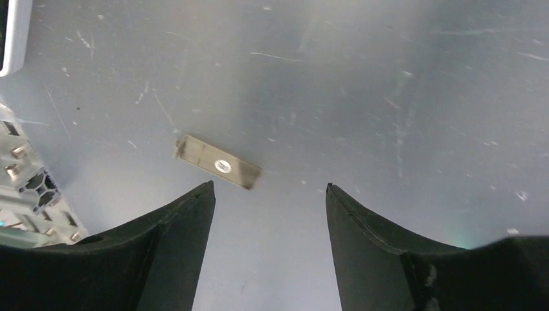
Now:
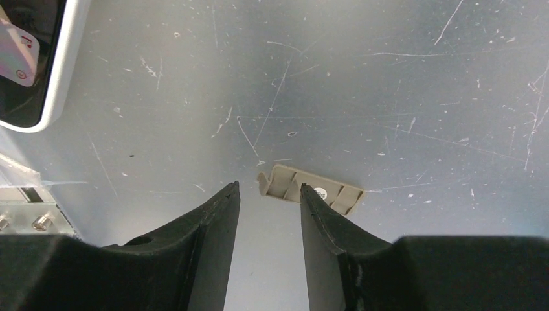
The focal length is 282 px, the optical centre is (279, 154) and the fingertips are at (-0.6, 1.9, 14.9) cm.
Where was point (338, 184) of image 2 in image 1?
[239, 160]
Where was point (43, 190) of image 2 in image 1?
[16, 125]
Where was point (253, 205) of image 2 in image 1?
[174, 166]
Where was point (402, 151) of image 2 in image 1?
[289, 140]
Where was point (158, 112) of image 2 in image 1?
[94, 76]
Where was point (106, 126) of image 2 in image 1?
[57, 81]
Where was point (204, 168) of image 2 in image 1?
[133, 128]
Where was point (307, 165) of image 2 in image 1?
[212, 140]
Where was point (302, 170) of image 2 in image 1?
[209, 143]
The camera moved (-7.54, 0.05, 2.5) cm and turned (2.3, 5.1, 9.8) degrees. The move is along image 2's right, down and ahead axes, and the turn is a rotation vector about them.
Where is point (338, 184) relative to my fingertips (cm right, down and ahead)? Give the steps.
Same point in image 1: (239, 160)
Lens distortion: small
Corrected for the turn = (239, 160) rotated by (-2.3, -5.1, -9.8) degrees = (216, 181)
Parallax in x = 216 - 338 = -122 px
Pixels from centre = 216 - 279 = -63 px
Depth = (focal length × move right - pixels from centre × move ahead) / parallax = (282 × (-7.54) - (-63) × 2.5) / (-122) = (-2126.28 - (-157.5)) / (-122) = -1968.78 / (-122) = 16.1 cm
Right of the camera = (x - centre x) × depth / focal length = (338 - 279) × 16.1 / 282 = 3.4 cm
Down from the camera = (y - centre y) × depth / focal length = (184 - 154) × 16.1 / 282 = 1.7 cm
Offset = (right, down, depth) - fingertips = (3.4, 1.7, 16.1) - (-0.6, 1.9, 14.9) = (4.0, -0.2, 1.2) cm
Would closing now pinch that exact spot? maybe
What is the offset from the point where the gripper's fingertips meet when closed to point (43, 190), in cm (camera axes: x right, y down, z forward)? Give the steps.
Same point in image 1: (16, 125)
Lens distortion: small
Corrected for the turn = (16, 125) rotated by (-2.3, -5.1, -9.8) degrees = (-35, 186)
Parallax in x = -35 - 43 = -78 px
Pixels from centre = -35 - 279 = -314 px
Depth = (focal length × move right - pixels from centre × move ahead) / parallax = (282 × (-7.54) - (-314) × 2.5) / (-78) = (-2126.28 - (-785)) / (-78) = -1341.28 / (-78) = 17.2 cm
Right of the camera ≈ -14.6 cm
Down from the camera ≈ 2.2 cm
Offset = (right, down, depth) - fingertips = (-14.6, 2.2, 17.2) - (-0.6, 1.9, 14.9) = (-14.0, 0.3, 2.3) cm
Would closing now pinch that exact spot? no
